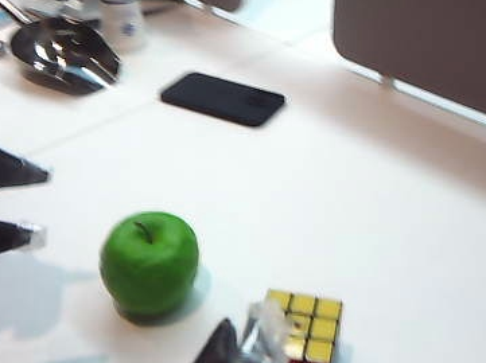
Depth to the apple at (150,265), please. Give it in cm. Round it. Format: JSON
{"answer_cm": 48}
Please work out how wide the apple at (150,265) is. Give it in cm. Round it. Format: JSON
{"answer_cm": 8}
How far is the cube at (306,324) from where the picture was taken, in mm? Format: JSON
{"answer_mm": 438}
